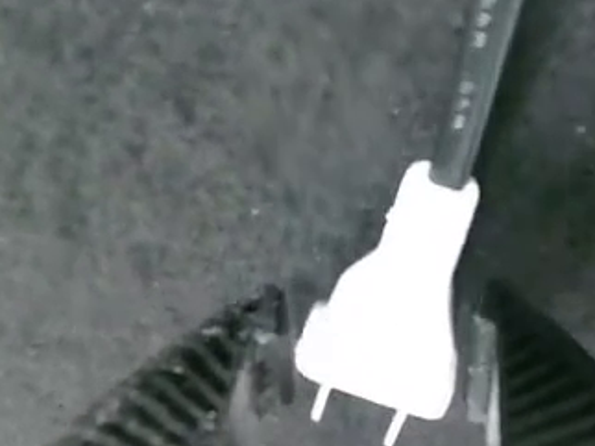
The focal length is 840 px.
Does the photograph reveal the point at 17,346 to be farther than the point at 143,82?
Yes

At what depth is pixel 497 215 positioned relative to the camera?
116mm

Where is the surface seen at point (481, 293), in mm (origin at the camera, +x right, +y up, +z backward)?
(28, -11, -125)

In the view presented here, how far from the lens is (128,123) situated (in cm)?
11.7

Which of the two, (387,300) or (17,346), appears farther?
(17,346)

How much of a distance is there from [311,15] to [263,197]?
0.030 metres

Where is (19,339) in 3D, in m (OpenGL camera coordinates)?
(-0.049, -0.020, -0.152)

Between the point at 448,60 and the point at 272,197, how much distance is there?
0.110 feet

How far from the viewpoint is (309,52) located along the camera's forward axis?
105 mm

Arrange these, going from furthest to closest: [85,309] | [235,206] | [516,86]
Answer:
[85,309] > [235,206] > [516,86]

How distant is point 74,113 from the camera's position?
118mm

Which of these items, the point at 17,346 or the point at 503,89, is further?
the point at 17,346

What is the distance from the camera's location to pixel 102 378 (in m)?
0.155

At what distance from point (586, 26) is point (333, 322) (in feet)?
0.169

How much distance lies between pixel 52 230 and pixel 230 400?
0.046 meters

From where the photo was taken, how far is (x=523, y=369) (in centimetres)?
10.6

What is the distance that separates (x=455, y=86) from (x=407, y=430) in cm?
7.4

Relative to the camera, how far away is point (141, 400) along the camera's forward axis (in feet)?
0.349

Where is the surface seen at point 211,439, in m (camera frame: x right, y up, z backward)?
(-0.010, -0.025, -0.099)

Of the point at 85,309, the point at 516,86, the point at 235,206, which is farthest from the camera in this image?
the point at 85,309

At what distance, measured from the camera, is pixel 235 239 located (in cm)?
12.8

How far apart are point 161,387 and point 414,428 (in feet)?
0.191

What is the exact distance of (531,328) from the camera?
0.114 metres
